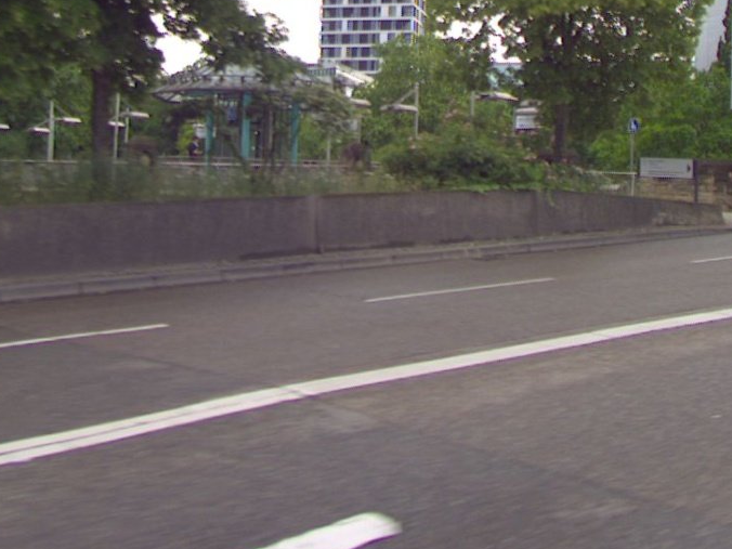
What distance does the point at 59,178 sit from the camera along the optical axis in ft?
44.2

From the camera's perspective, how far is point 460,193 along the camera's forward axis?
17.7 metres

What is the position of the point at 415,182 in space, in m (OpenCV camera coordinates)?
(0.80, -1.47, 17.93)

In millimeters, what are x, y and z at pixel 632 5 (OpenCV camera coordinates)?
(4578, -4434, 18469)

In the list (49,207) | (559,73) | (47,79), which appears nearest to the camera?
(49,207)

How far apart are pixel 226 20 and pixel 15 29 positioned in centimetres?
284

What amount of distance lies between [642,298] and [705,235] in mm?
10172

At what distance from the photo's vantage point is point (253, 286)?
41.1 feet

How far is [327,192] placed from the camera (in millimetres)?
15751

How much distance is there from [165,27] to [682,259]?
816 centimetres

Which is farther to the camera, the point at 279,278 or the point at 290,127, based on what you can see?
the point at 290,127

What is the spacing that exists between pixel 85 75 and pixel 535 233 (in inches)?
323

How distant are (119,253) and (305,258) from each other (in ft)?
8.61

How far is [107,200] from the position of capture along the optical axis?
13316 mm

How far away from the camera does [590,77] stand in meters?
22.3

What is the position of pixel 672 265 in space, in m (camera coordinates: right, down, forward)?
(3.84, -0.13, 14.02)

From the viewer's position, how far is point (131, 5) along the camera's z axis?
14.8 m

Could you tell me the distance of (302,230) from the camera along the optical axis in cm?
1544

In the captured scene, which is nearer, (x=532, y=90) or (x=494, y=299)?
(x=494, y=299)

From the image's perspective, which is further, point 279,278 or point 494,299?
point 279,278

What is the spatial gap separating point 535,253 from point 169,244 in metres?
5.81

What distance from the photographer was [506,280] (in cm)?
1248

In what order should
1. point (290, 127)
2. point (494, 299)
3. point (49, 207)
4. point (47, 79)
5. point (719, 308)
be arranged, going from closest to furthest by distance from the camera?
point (719, 308) < point (494, 299) < point (49, 207) < point (47, 79) < point (290, 127)
